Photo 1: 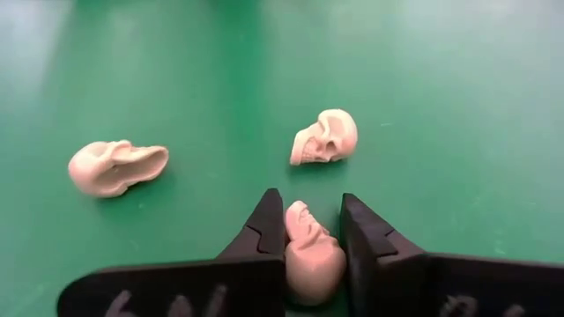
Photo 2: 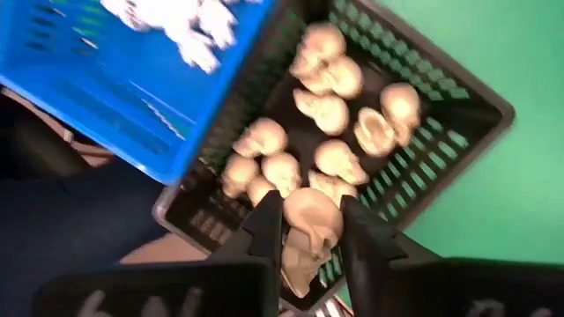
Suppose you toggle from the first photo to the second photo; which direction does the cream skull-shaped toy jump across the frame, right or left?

right

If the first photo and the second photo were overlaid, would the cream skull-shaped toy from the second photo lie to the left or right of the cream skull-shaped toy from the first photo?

right

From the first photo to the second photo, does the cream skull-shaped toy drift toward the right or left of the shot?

right

